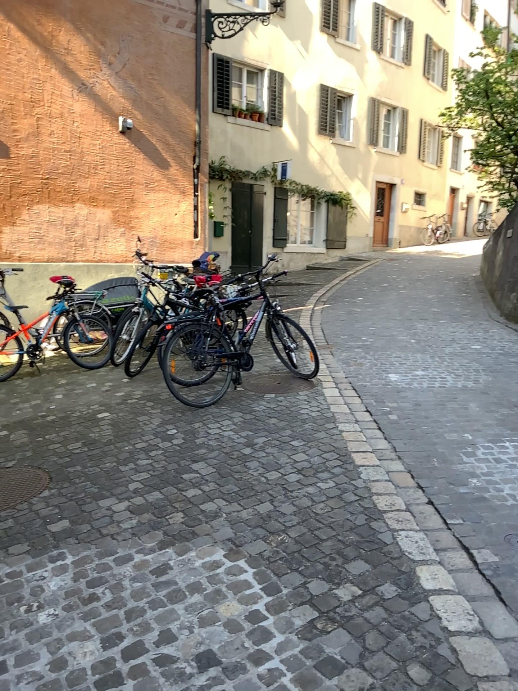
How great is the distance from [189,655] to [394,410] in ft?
9.63

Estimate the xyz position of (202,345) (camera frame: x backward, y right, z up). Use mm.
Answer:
(-4848, -485, -17)

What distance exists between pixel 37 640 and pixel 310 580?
41.7 inches

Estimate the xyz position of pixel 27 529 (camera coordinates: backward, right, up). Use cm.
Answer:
(-294, -119, -95)

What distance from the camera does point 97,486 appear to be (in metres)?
3.39

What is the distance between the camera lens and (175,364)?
4762mm

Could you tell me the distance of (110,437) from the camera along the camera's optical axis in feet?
13.7

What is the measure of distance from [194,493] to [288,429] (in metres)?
1.13

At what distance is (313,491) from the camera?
3.15m

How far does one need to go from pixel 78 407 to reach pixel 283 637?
10.8 feet

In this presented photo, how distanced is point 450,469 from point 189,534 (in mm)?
1646

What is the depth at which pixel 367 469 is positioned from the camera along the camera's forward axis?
343 cm

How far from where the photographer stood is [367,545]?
2596mm

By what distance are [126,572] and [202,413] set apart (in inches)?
84.6

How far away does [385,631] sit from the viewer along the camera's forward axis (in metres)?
2.04

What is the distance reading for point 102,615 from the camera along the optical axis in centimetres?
223

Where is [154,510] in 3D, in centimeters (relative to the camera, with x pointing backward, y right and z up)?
(-304, -56, -88)

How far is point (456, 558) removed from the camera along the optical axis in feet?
8.25
